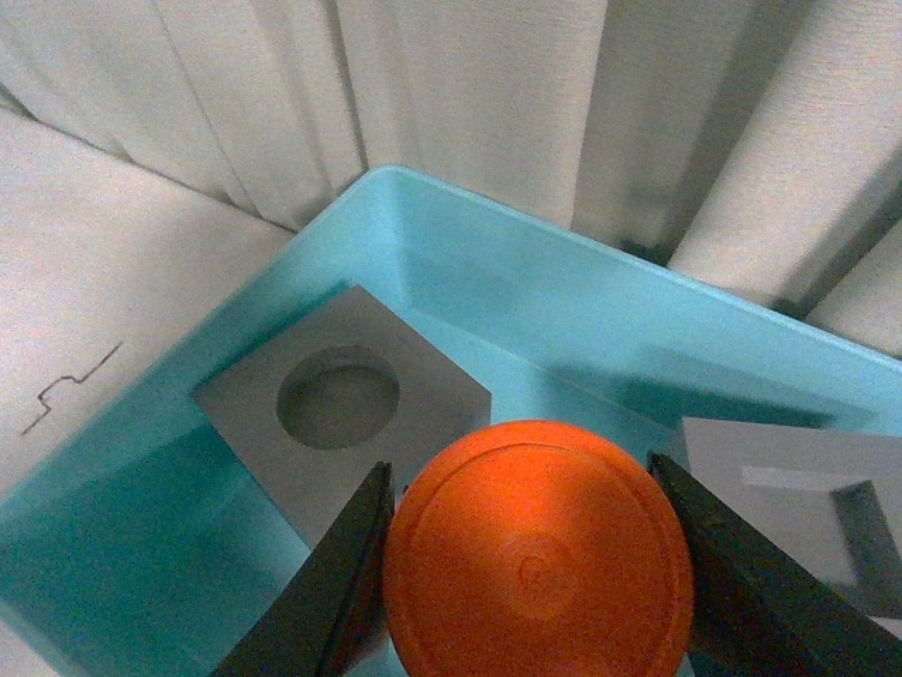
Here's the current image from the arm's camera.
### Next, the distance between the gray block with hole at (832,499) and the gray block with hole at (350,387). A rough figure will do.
19cm

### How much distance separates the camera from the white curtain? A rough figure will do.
19cm

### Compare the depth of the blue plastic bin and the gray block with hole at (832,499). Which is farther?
the blue plastic bin

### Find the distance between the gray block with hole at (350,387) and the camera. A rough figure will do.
23cm

